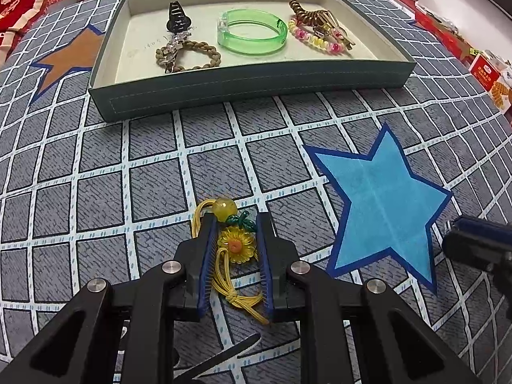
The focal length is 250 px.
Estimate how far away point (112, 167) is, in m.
0.150
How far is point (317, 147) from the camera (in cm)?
16.6
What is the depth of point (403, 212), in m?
0.139
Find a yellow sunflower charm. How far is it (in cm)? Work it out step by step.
Location: (235, 239)
Edge pixels: (225, 228), (250, 259)
Size in pixels = sqrt((250 - 225)^2 + (259 - 228)^2) = 40 px
Real size: about 2.0 cm
Depth = focal length * real size / size in pixels = 250 * 2.0 / 40 = 12.5 cm
